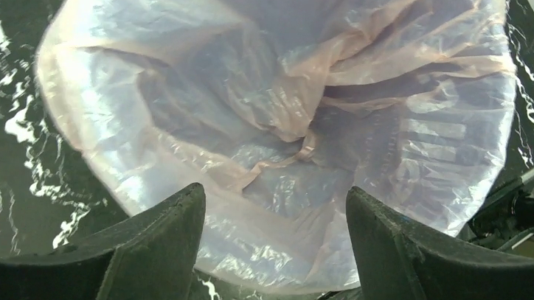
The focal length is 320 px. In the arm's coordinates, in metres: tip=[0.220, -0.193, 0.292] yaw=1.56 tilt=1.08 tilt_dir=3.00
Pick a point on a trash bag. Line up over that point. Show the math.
Trash bag: at (279, 88)
Spot straight below the gripper: (226, 205)
Error right in the picture ≈ 0.041 m
Error up in the picture ≈ 0.117 m
Picture right, in the arm's axes = (cos(yaw), sin(yaw)) = (cos(1.56), sin(1.56)) = (0.011, 1.000)
Picture up, in the arm's axes = (-sin(yaw), cos(yaw)) = (-1.000, 0.011)
Move = error right * picture right + error up * picture up = 0.041 * (0.011, 1.000) + 0.117 * (-1.000, 0.011) = (-0.117, 0.042) m
Goal = tip + move = (0.220, -0.193) + (-0.117, 0.042) = (0.103, -0.151) m
Length of the move = sqrt((-0.117)^2 + 0.042^2) = 0.124 m
Lined up already (within 0.02 m)? 0.124 >= 0.02, so no
